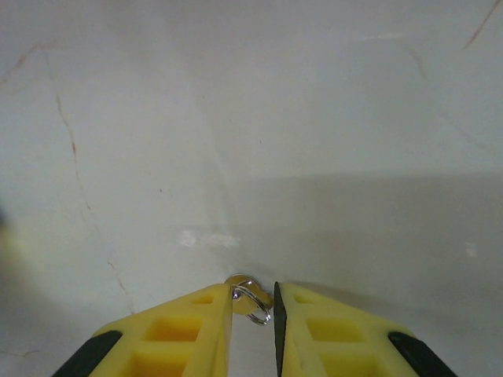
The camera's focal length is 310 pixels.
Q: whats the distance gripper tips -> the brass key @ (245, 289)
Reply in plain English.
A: The brass key @ (245, 289) lies roughly 10 mm from the fingertips.
